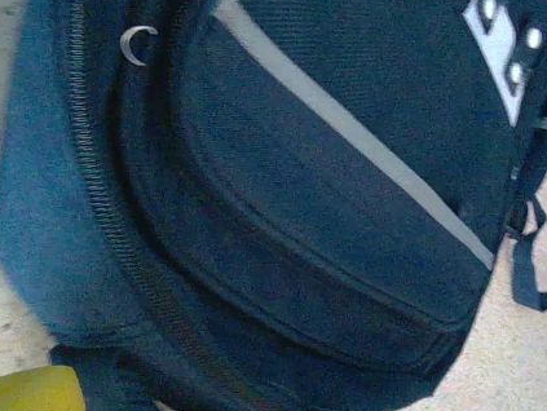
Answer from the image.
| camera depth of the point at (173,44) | 16.8 cm |
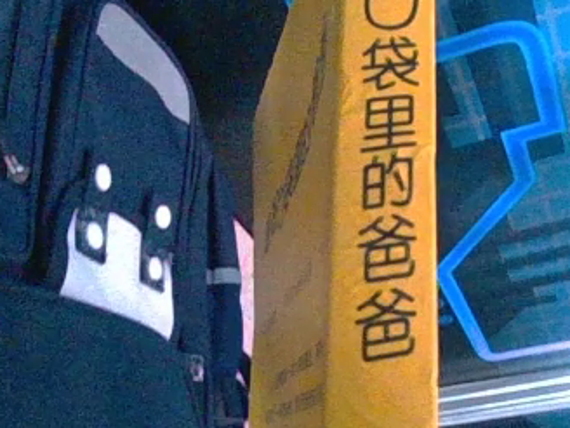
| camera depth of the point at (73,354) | 31.3 cm |
